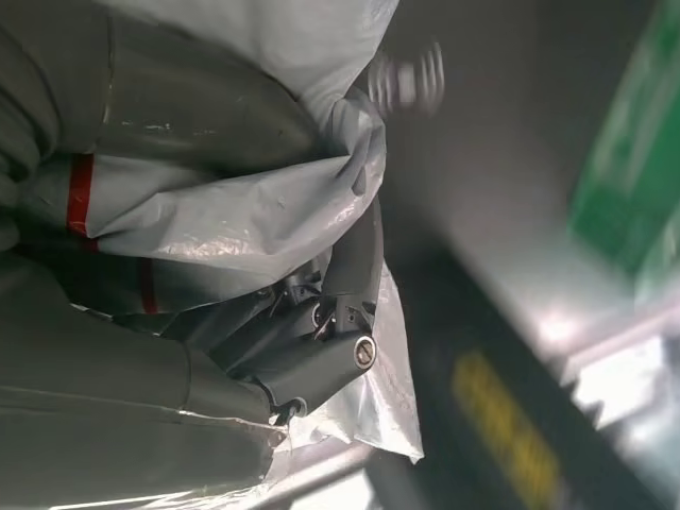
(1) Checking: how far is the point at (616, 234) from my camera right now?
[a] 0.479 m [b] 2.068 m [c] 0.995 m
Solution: [a]
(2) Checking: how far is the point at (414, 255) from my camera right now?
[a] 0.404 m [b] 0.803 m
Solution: [a]
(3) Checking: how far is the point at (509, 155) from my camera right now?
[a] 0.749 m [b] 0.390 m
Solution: [b]
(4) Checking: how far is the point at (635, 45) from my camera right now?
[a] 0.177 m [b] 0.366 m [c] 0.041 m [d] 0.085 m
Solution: [b]
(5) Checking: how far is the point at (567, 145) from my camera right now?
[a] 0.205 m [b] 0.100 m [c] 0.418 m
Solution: [c]
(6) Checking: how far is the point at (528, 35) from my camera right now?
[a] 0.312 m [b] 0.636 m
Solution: [a]
